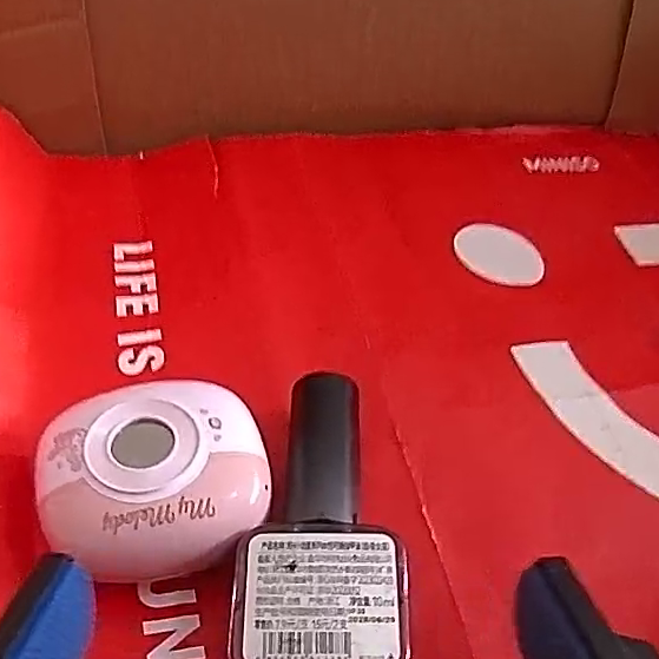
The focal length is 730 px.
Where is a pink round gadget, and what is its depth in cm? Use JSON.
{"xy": [158, 474], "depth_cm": 14.5}
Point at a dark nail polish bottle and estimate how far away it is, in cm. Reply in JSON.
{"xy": [321, 586], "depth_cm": 13.6}
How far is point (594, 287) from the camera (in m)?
0.23
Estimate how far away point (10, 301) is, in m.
0.20
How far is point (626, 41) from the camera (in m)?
0.26
